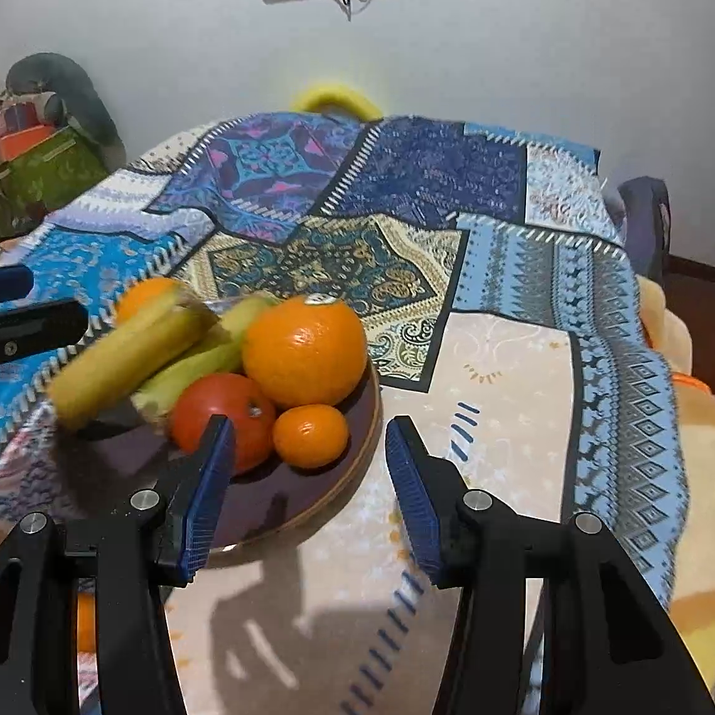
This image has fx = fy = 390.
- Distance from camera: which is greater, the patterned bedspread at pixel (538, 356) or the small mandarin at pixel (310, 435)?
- the patterned bedspread
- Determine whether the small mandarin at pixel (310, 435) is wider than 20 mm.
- yes
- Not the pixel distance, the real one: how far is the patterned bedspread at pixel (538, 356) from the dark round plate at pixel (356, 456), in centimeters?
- roughly 13.6 cm
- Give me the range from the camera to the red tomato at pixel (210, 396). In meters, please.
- roughly 0.167 m
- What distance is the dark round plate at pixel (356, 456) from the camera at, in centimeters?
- roughly 17.0 cm
